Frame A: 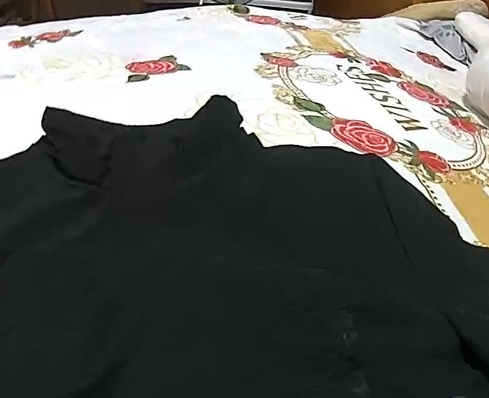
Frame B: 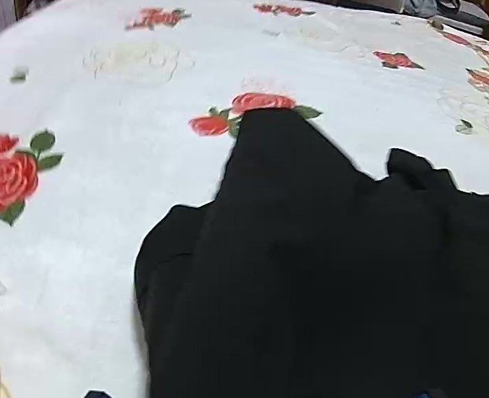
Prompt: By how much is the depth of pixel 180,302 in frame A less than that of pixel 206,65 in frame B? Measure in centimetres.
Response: 38.1

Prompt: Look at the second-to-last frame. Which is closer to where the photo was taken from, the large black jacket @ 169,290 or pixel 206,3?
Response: large black jacket @ 169,290

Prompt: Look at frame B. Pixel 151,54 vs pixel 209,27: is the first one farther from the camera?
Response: No

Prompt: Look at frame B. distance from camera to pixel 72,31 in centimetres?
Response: 65.8

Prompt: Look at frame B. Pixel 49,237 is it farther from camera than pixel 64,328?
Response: Yes

